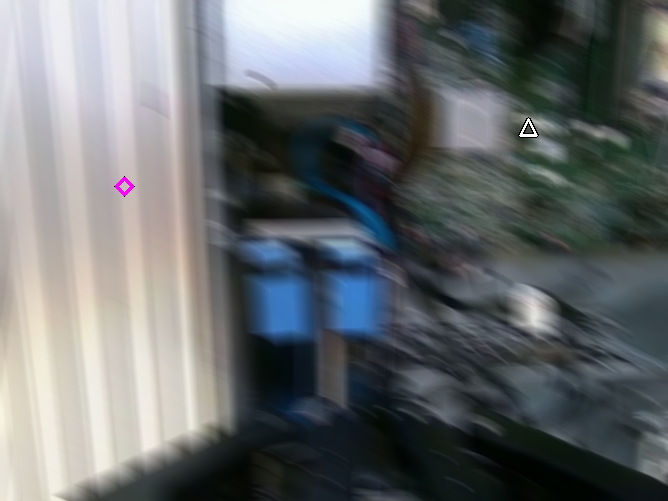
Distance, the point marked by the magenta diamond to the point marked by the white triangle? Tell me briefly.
Around 30.0 cm, point to point.
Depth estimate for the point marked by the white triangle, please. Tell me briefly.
About 30.6 cm from the camera.
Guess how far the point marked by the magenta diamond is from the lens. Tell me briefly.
Depth: 31.7 cm.
